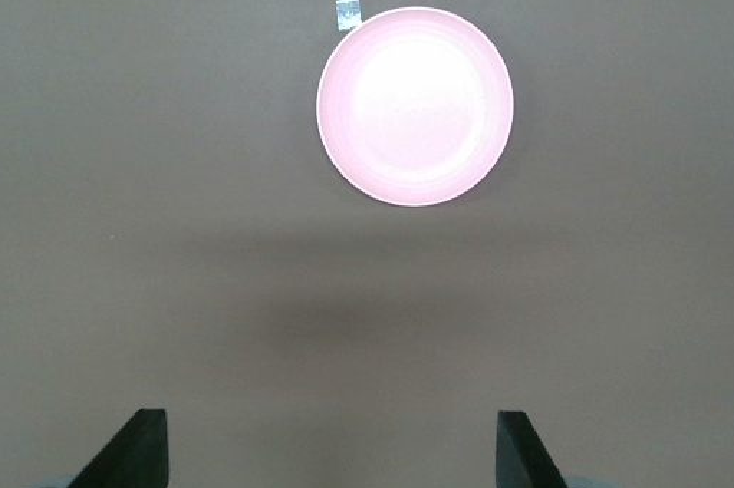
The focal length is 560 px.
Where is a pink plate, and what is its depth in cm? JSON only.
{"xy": [415, 106], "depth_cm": 57.6}
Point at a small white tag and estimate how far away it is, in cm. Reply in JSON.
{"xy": [348, 10], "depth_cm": 56.3}
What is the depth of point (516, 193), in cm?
59.9
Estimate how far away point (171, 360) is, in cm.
63.2
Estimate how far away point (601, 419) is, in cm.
64.8
